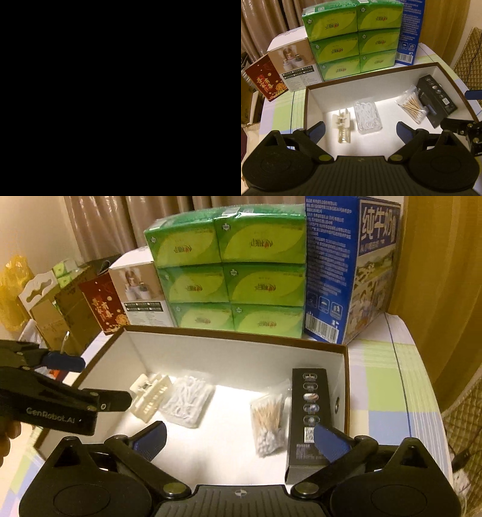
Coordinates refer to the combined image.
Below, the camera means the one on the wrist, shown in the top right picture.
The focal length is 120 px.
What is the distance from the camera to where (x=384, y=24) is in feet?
0.950

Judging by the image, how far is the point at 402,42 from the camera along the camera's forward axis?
376 millimetres

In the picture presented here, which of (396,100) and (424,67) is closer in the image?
(424,67)

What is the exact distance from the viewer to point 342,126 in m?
0.270

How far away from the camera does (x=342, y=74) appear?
41.1 cm

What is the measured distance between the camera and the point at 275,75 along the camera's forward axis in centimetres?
31.7

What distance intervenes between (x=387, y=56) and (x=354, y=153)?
12.58 inches

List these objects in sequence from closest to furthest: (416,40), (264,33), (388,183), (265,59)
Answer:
(388,183)
(265,59)
(416,40)
(264,33)

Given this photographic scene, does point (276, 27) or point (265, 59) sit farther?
point (276, 27)

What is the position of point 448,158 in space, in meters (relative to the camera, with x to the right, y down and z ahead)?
(0.050, 0.035, 0.050)

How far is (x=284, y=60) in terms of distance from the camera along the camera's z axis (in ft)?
0.931

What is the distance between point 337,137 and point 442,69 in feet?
1.044

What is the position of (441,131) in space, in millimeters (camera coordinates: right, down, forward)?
(226, 96, 281)

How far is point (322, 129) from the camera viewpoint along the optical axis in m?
0.133

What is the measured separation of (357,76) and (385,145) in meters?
0.178

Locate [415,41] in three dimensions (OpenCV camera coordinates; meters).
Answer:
(0.186, -0.191, 0.354)

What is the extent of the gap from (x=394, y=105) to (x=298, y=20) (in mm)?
1170

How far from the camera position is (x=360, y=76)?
259mm

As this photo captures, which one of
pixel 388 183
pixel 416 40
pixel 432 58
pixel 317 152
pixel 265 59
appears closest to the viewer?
pixel 388 183

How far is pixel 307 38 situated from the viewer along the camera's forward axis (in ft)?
0.863

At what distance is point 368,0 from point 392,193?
1.132 ft

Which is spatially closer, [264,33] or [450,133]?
[450,133]

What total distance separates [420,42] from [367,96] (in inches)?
19.07
